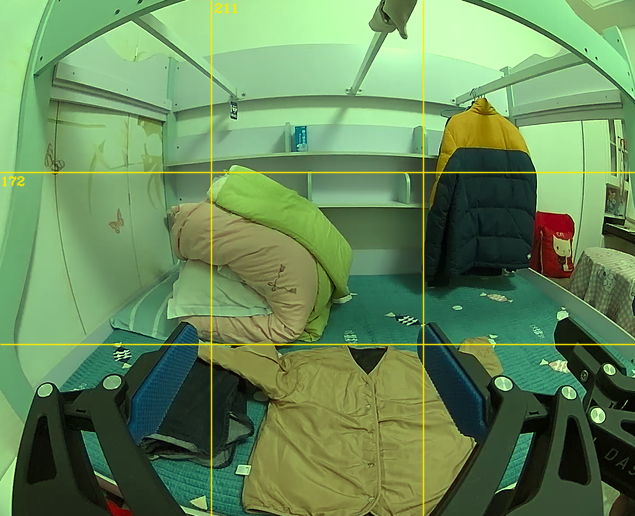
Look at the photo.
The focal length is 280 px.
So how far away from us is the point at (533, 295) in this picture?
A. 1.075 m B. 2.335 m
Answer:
A
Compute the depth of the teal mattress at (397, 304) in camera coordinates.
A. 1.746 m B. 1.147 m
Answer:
B
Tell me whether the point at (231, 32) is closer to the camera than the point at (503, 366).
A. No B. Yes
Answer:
A
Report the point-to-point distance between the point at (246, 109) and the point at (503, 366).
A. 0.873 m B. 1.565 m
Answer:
B
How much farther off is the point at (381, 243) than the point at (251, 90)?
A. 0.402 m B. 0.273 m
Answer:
B
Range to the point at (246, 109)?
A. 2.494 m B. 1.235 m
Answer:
B
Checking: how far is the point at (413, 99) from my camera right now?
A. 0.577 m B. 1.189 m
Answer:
B
